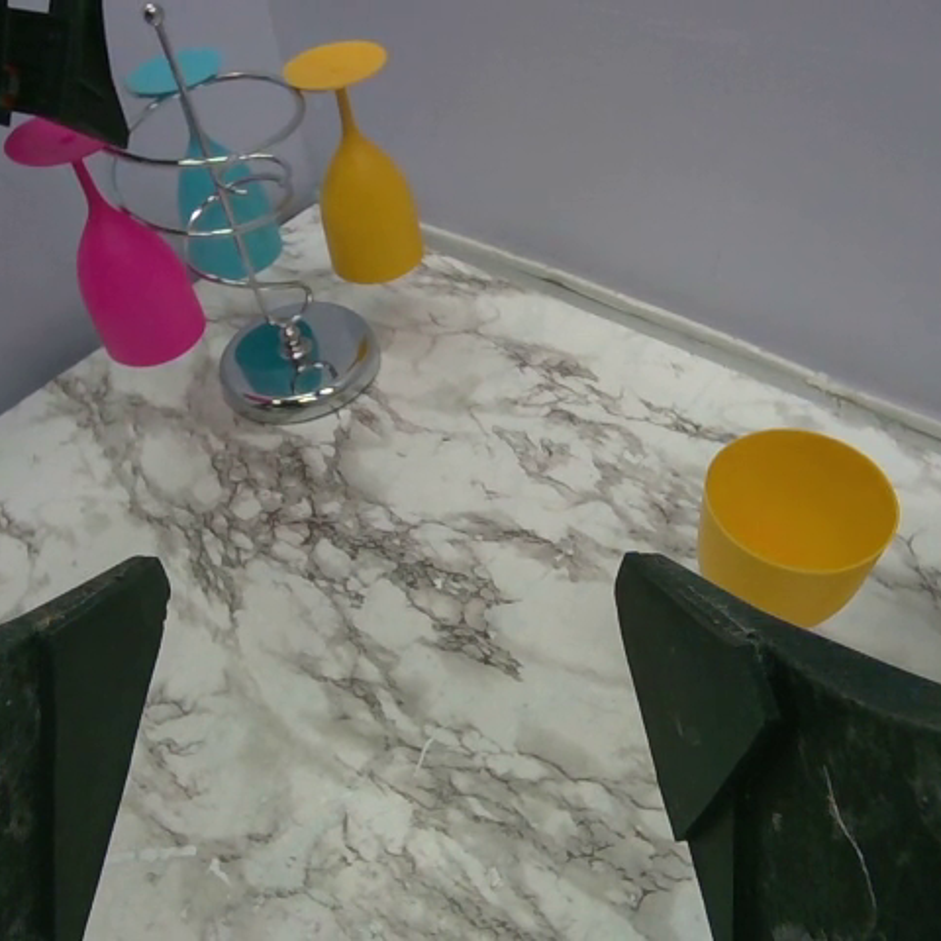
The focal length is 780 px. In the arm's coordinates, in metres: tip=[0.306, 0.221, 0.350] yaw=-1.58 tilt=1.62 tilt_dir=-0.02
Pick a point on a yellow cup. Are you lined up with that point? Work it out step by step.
Yellow cup: at (798, 514)
Where the gripper would land if lowered vertically: below the picture
Error right in the picture ≈ 0.180 m
Error up in the picture ≈ 0.161 m
Picture right, in the arm's axes = (cos(yaw), sin(yaw)) = (cos(-1.58), sin(-1.58)) = (-0.009, -1.000)
Picture up, in the arm's axes = (-sin(yaw), cos(yaw)) = (1.000, -0.009)
Move = error right * picture right + error up * picture up = 0.180 * (-0.009, -1.000) + 0.161 * (1.000, -0.009) = (0.159, -0.181) m
Goal = tip + move = (0.306, 0.221) + (0.159, -0.181) = (0.465, 0.040) m
Distance to move = sqrt(0.159^2 + (-0.181)^2) = 0.241 m
Lined up (within 0.02 m)? 0.241 >= 0.02, so no
